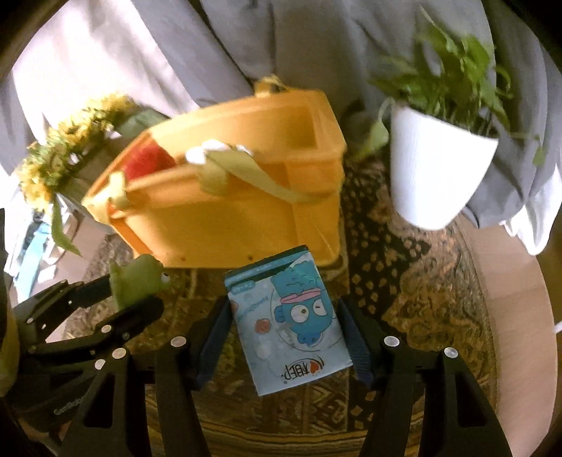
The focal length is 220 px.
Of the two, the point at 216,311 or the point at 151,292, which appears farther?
the point at 151,292

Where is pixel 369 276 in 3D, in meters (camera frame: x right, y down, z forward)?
(0.095, 0.039, 0.227)

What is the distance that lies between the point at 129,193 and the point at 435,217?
34.4 cm

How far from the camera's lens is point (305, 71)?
0.743 ft

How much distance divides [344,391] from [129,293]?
19.2 centimetres

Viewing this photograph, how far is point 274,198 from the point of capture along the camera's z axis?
176 millimetres

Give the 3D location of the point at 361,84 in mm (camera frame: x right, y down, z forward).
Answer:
(123, -251, 262)

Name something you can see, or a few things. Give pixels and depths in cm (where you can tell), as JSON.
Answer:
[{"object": "green plant", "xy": [459, 76]}, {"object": "blue cartoon character", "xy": [288, 316], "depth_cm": 10.2}, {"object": "box", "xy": [228, 218], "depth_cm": 20.2}]

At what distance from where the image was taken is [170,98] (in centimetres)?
31.2

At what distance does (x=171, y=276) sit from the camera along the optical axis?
0.870ft

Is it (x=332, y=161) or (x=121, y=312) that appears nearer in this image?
(x=121, y=312)

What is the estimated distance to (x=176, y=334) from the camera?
21.5cm

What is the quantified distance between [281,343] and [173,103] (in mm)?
446

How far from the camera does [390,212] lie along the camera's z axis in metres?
0.28

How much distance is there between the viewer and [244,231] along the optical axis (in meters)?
0.22

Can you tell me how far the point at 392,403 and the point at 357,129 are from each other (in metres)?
0.39

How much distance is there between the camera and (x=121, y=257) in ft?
1.01

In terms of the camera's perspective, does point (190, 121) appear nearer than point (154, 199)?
No
